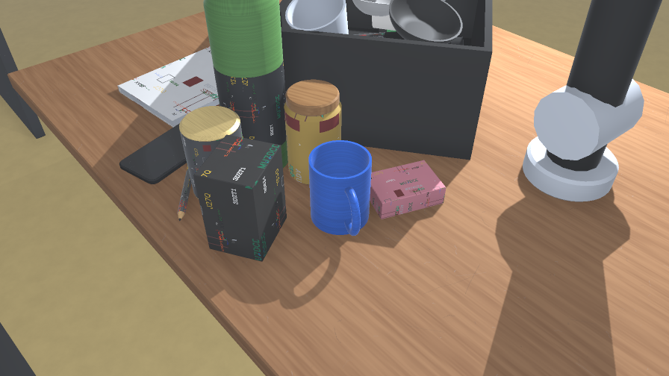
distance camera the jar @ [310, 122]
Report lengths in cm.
Roughly 67.4 cm from the viewpoint.

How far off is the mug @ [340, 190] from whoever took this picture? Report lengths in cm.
Looks like 63.0 cm.

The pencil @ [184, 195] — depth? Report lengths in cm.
About 71.8 cm from the camera.

